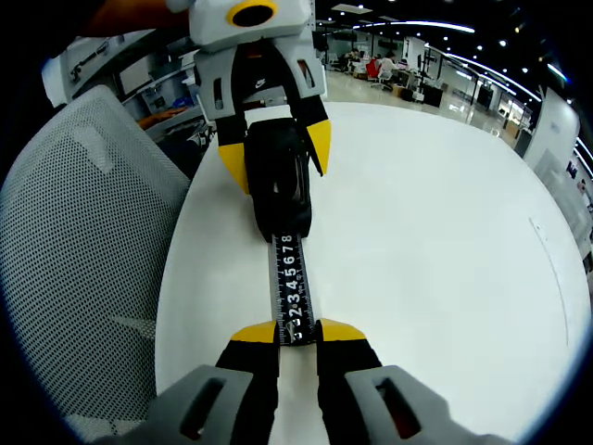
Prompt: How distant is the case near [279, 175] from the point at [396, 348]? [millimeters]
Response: approx 148 millimeters

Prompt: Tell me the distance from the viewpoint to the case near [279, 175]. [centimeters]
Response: Somewhere near 13.2 centimeters.

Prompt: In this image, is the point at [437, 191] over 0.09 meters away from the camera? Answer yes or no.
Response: Yes.

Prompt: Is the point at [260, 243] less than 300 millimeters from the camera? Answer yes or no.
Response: Yes.

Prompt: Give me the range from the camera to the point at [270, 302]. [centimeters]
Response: Approximately 13.5 centimeters.

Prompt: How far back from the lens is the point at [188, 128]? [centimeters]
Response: 117.2 centimeters or so.

